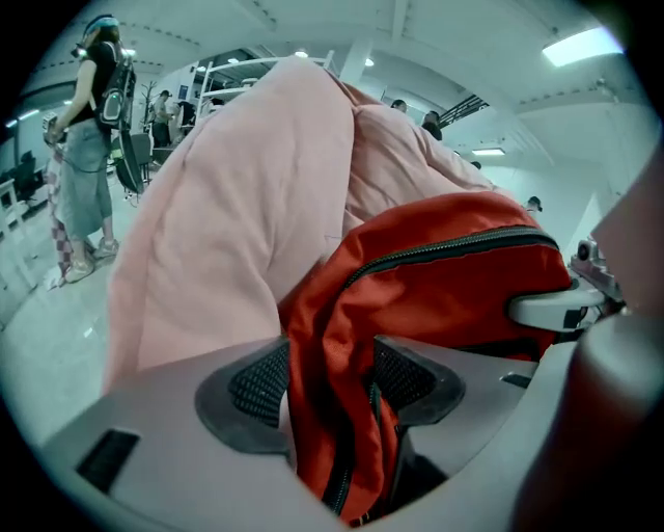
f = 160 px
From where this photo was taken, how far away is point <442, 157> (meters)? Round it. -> 0.19 meters
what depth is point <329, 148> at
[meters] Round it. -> 0.13 meters
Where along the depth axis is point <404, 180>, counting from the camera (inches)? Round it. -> 8 inches
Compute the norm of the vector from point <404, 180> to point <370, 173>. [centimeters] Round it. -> 5 centimeters
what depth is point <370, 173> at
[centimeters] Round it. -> 19 centimeters
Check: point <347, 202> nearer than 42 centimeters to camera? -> yes
